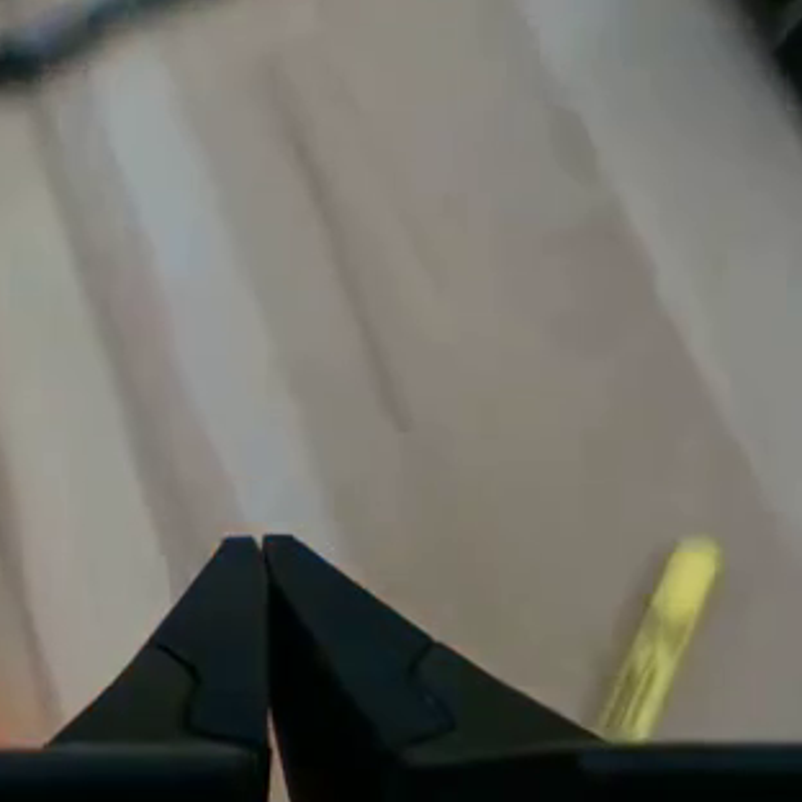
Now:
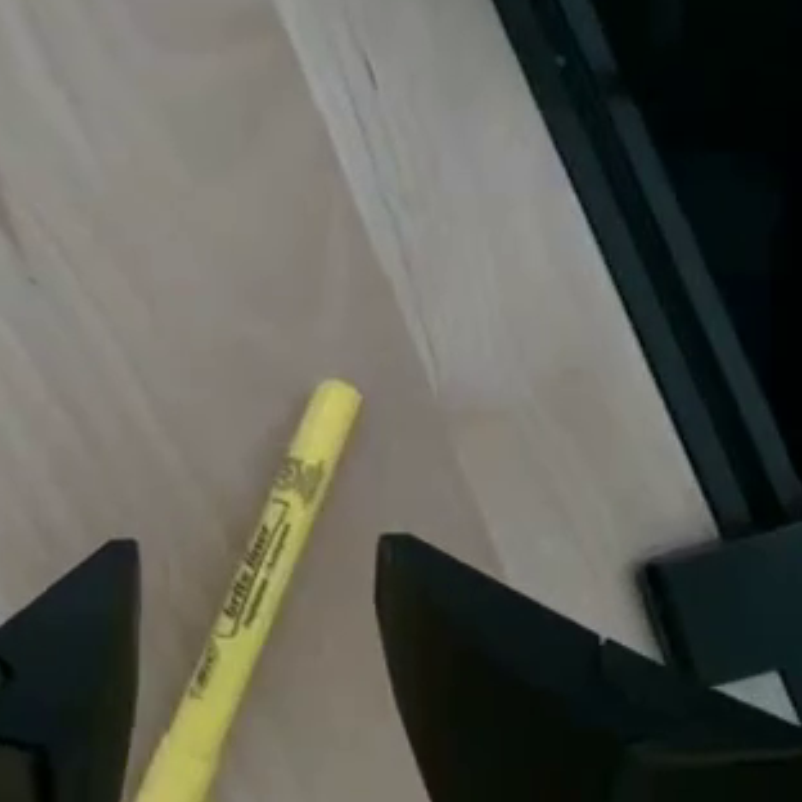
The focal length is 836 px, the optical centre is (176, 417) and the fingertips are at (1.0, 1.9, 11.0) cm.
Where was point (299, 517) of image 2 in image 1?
[665, 663]
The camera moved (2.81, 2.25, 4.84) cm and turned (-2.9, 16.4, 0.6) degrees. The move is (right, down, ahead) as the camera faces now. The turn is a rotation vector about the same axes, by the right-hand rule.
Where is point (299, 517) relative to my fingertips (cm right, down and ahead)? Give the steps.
Match in image 1: (665, 663)
Lens distortion: too large to triangulate
Depth ~ 15.1 cm
Right of the camera = (x - centre x) * depth / focal length = (299 - 176) * 15.1 / 836 = 2.2 cm
Down from the camera = (y - centre y) * depth / focal length = (517 - 417) * 15.1 / 836 = 1.8 cm
Offset = (right, down, depth) - fingertips = (2.2, 1.8, 15.1) - (1.0, 1.9, 11.0) = (1.2, -0.1, 4.1) cm
Is that point where the fingertips would close? no
